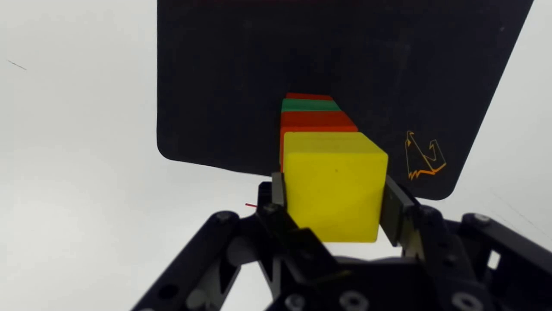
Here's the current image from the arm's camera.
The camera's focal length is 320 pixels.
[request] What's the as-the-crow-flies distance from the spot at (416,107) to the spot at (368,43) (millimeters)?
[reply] 89mm
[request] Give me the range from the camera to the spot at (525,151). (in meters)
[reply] 0.363m
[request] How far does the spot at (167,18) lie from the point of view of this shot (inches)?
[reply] 12.9in
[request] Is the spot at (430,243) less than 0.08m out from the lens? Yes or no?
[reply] no
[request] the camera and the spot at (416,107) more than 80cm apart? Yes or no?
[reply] no
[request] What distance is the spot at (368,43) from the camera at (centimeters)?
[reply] 32.7cm
